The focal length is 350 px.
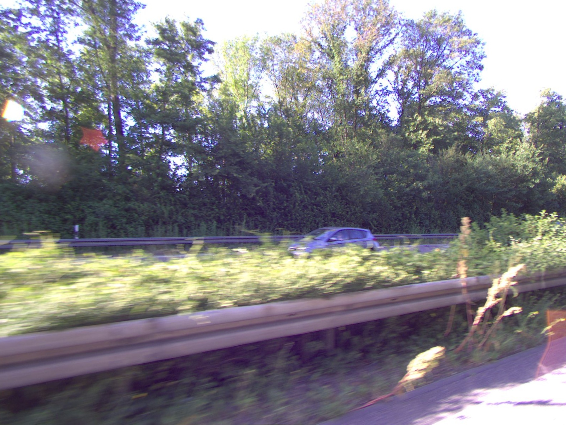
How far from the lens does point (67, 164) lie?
16557 mm

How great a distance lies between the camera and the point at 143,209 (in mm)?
18063

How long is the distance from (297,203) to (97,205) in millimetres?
12001

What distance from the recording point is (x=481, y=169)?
34.4m

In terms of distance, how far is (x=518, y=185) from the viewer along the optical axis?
1408 inches

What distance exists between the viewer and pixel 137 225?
657 inches

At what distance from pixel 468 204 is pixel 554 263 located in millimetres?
31823

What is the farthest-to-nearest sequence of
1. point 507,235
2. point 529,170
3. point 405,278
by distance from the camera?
point 529,170
point 507,235
point 405,278

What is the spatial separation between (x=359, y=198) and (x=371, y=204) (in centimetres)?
130

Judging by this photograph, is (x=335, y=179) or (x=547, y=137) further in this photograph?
(x=547, y=137)

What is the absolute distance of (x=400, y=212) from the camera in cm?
2887

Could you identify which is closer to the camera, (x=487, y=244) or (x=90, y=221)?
(x=487, y=244)

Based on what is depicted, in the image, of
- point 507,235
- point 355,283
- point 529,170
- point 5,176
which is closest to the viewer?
point 355,283

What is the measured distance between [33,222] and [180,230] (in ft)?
21.7

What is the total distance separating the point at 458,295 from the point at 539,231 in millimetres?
5086

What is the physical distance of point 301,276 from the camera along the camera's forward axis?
319cm

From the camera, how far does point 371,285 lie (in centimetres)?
349

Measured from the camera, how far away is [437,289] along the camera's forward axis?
4.27 metres

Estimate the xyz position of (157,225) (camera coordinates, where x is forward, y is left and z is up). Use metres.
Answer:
(16.83, 6.10, -0.62)

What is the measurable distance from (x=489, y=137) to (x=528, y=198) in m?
15.2

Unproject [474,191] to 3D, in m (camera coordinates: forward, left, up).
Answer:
(33.71, -18.33, 1.93)

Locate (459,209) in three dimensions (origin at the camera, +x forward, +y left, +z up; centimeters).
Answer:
(3291, -1647, 28)

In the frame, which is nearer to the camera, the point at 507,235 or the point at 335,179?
the point at 507,235
